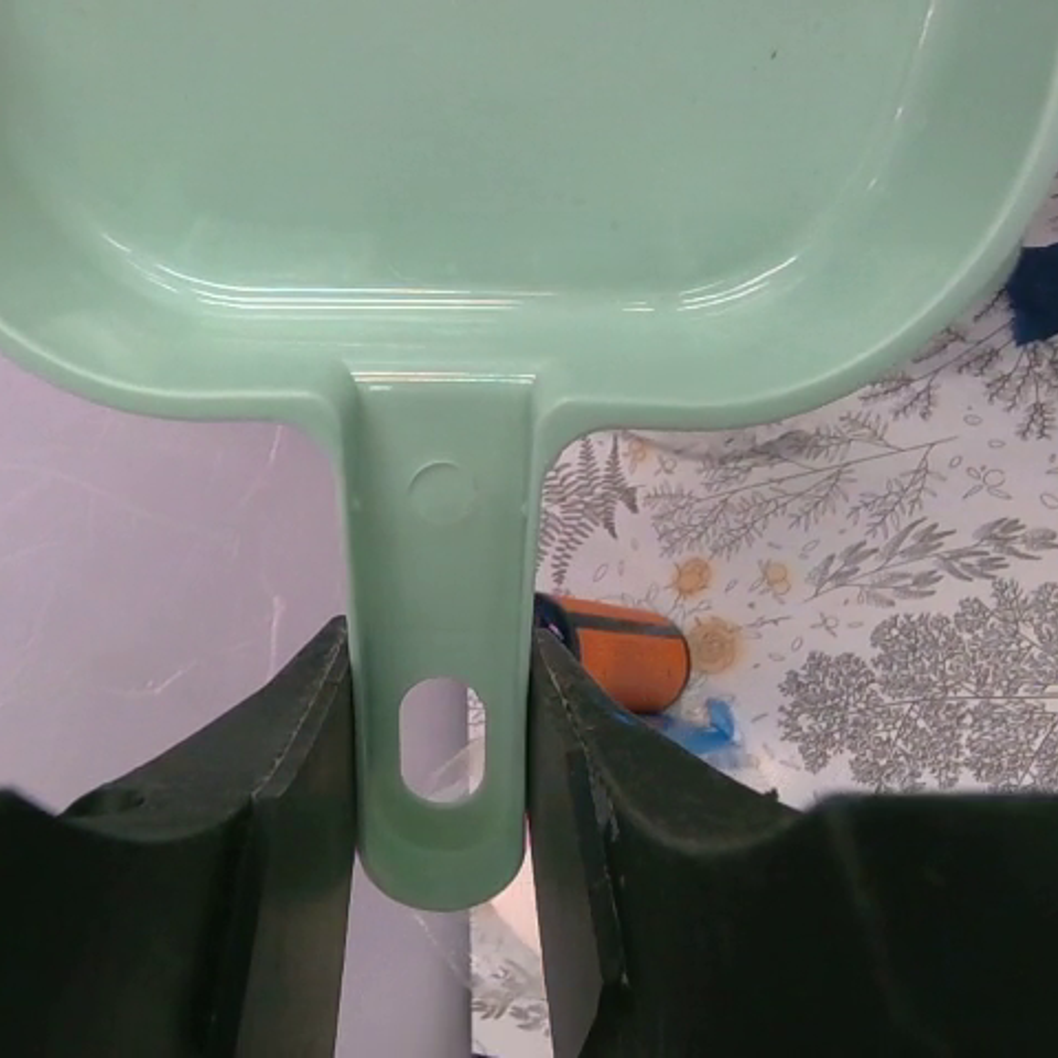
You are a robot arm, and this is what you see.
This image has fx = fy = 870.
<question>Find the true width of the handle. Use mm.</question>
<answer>24 mm</answer>
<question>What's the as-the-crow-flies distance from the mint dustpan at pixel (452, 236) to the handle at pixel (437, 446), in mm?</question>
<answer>32 mm</answer>
